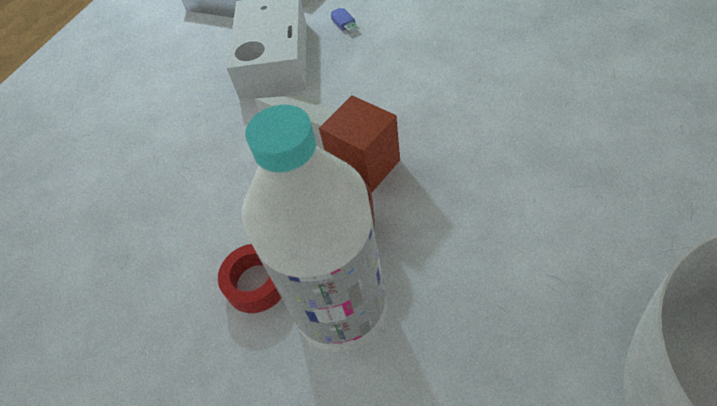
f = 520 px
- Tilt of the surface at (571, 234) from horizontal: 0 deg
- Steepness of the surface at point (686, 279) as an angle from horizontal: 85 deg
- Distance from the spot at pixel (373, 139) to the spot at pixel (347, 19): 9in
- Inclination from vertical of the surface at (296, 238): 29 deg
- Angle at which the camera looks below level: 54 deg
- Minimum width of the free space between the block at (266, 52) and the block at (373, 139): 4in
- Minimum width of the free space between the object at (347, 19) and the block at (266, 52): 1in
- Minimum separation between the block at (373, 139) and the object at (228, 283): 4in
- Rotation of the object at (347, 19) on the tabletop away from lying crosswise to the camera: 61 deg
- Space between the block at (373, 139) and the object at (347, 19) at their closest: 6in
